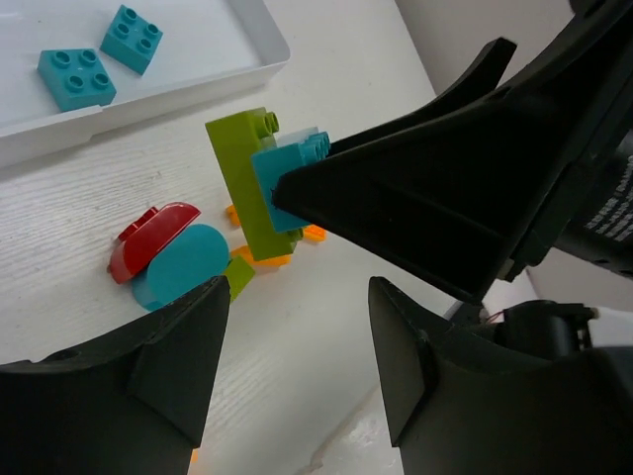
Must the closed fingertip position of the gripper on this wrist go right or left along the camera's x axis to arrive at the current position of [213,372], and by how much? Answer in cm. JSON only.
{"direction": "left", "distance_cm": 2.9}

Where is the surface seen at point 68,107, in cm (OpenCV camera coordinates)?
(-15.7, -8.5, 24.0)

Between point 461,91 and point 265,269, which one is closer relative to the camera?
point 461,91

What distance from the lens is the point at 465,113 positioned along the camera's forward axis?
0.121 meters

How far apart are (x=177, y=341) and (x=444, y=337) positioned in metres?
0.063

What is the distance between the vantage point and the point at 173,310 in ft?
0.348

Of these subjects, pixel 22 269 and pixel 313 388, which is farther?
pixel 313 388

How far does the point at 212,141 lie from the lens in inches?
6.23

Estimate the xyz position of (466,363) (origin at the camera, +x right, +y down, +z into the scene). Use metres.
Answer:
(0.026, 0.021, 0.067)

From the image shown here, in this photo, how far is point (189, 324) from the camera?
10.3cm

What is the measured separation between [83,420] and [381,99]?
1.705 feet

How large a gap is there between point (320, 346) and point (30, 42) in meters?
0.304

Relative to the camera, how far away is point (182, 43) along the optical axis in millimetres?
322

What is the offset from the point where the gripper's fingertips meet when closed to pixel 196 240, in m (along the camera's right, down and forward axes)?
(-0.075, -0.018, 0.106)

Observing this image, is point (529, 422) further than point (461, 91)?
No

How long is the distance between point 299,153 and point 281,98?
0.273 metres

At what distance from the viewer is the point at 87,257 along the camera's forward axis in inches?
9.42

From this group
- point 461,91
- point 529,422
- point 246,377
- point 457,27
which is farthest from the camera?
point 457,27

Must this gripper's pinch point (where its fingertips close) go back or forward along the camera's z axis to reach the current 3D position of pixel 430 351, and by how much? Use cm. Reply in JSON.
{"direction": "back", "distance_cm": 7.2}

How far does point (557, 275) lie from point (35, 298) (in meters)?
0.723

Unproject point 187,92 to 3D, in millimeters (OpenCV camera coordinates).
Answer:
(-97, -111, 283)

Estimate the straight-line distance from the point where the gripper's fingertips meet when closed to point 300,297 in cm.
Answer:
19.4

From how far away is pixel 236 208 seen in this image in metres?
0.165

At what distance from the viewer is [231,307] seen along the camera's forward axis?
29.6 centimetres

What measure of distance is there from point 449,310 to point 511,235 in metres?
0.395

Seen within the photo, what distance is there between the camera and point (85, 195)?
0.247 m

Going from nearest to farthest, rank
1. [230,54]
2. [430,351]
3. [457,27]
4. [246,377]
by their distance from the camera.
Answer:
[430,351] → [246,377] → [230,54] → [457,27]
